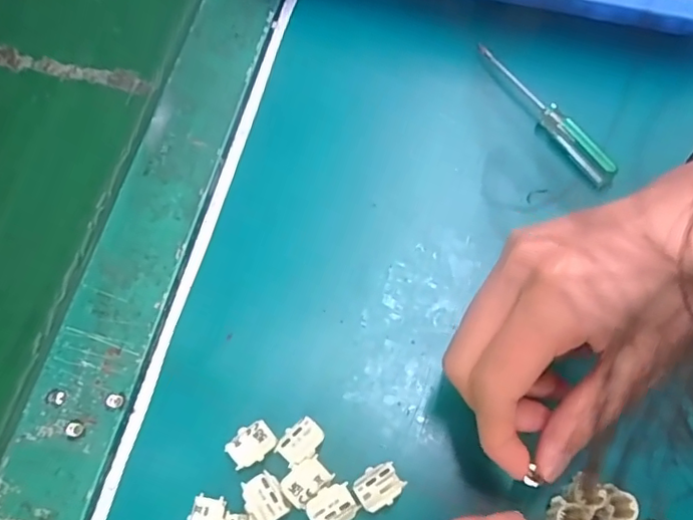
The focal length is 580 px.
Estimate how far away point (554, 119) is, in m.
0.342
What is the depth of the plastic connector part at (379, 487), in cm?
27.1
